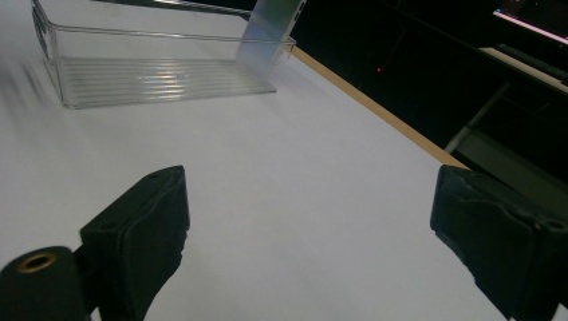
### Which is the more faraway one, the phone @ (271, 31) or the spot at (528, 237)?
phone @ (271, 31)

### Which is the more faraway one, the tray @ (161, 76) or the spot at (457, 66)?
spot at (457, 66)

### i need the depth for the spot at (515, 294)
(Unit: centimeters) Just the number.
6.5

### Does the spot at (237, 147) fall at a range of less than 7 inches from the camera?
No

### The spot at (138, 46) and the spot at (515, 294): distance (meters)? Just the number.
0.422

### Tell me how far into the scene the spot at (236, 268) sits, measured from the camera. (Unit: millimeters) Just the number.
195

